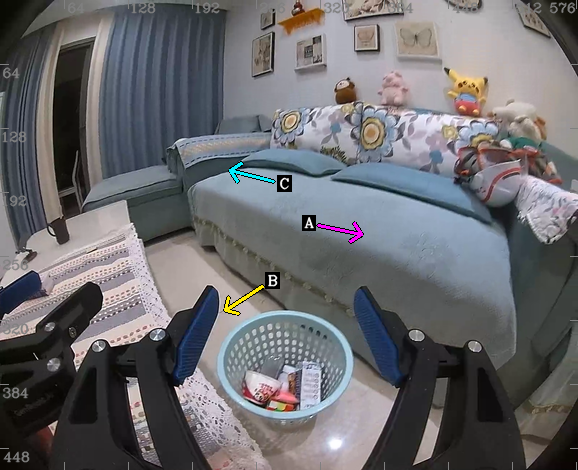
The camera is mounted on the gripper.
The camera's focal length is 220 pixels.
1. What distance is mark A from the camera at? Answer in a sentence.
Its depth is about 53.6 cm.
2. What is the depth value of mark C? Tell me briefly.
Depth: 134.7 cm.
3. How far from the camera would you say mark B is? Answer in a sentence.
Mark B sits about 84.9 cm away.
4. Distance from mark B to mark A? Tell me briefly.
Just about 62.3 cm.
